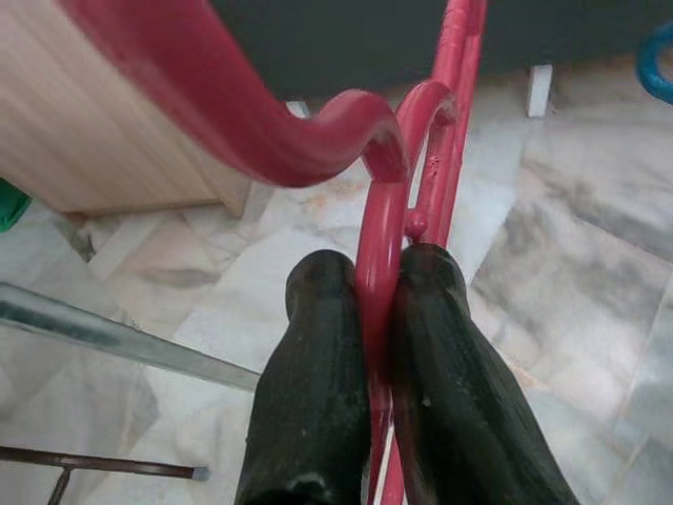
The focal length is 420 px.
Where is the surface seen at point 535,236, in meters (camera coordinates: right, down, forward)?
(0.401, -0.041, 0.849)

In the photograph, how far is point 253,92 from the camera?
2.58 inches

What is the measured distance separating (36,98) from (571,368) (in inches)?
42.70

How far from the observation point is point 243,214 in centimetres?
106.2

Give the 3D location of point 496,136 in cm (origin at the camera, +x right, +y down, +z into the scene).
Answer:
(38.1, -28.6, 100.2)

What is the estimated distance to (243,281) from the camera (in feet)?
3.181

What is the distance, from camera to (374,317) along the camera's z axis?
7.8 cm

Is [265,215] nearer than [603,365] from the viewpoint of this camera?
No

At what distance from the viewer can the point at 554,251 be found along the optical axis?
82.2cm

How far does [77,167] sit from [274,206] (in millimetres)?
458

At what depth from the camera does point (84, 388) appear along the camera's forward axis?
0.936m

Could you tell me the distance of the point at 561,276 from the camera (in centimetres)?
79.4

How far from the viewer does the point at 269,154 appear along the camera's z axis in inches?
2.68

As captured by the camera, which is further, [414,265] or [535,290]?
[535,290]

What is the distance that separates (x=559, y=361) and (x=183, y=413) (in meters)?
0.712

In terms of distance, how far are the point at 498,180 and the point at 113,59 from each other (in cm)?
96.9

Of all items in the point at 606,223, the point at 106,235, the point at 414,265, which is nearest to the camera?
the point at 414,265
